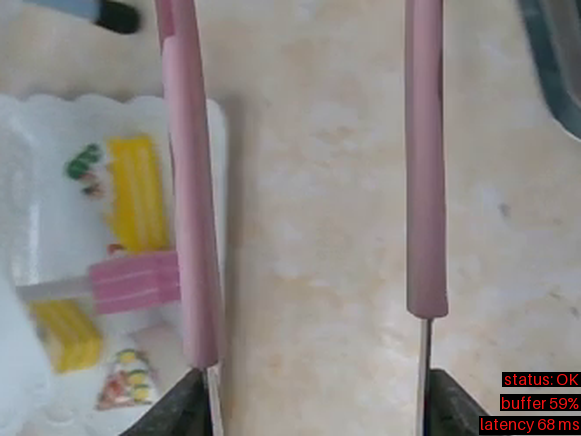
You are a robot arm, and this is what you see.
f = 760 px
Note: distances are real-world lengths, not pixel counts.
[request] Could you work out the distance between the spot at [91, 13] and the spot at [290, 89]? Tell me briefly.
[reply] Just about 14.5 cm.
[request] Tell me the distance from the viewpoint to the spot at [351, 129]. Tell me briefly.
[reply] It's about 40.0 cm away.
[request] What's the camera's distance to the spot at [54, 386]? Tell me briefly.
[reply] Looks like 34.5 cm.
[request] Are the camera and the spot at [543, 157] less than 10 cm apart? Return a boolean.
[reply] false
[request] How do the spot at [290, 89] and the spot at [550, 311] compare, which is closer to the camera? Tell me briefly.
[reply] The spot at [550, 311] is closer to the camera.
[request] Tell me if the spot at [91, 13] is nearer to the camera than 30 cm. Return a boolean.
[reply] false
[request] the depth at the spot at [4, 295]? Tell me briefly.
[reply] About 36.1 cm.
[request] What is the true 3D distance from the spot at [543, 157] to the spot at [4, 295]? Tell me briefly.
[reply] Roughly 25.7 cm.
